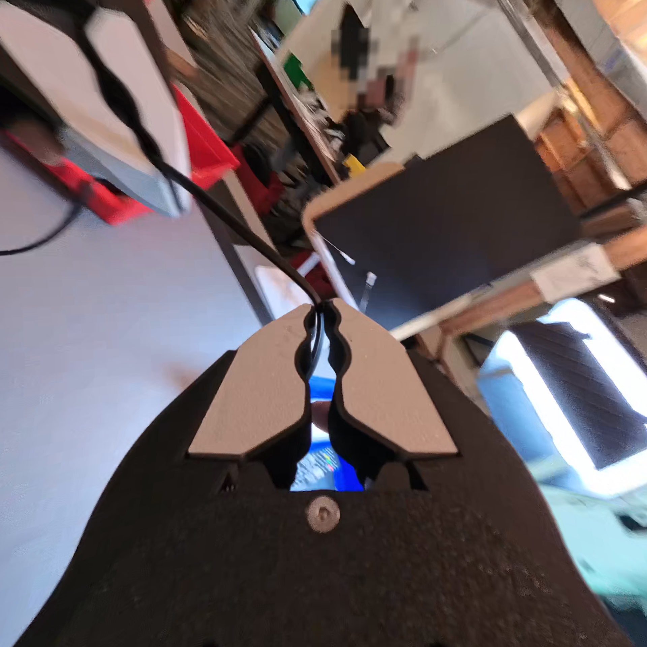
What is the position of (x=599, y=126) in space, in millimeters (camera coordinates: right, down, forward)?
(3335, -2379, 3278)

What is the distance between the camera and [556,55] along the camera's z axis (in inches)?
126.07

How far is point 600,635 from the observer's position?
40 mm

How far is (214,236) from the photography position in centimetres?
56.1

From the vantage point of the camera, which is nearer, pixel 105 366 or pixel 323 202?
pixel 105 366

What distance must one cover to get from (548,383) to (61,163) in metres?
0.64

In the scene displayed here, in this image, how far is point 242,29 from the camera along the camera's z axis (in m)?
4.62

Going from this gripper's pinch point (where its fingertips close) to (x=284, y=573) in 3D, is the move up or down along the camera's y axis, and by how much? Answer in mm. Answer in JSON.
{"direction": "down", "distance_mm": 48}

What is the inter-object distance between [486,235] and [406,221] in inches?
6.06

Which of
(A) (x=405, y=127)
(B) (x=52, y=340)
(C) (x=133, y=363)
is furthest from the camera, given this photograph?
(A) (x=405, y=127)

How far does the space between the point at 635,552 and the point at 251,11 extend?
9908 mm

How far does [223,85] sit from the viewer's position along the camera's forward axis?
9.562 feet

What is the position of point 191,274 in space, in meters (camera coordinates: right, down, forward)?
(-0.228, -0.086, 0.470)

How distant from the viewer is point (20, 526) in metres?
0.22

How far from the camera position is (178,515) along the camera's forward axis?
50 millimetres

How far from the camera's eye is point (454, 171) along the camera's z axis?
1.764 ft

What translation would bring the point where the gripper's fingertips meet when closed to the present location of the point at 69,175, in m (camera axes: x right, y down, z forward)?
(-0.314, -0.175, 0.193)

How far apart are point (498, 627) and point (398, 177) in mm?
628

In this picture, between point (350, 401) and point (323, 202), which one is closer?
point (350, 401)

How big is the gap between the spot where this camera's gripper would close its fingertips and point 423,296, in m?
0.44

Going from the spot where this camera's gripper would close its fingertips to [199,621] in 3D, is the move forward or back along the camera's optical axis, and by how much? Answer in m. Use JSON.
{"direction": "back", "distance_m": 0.105}

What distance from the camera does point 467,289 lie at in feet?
1.72

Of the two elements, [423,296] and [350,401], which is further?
[423,296]

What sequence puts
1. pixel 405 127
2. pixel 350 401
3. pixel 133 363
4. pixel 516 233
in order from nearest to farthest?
pixel 350 401, pixel 133 363, pixel 516 233, pixel 405 127

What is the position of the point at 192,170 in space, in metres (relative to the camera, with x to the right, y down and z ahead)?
(-0.277, -0.323, 0.573)

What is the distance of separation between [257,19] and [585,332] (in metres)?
6.75
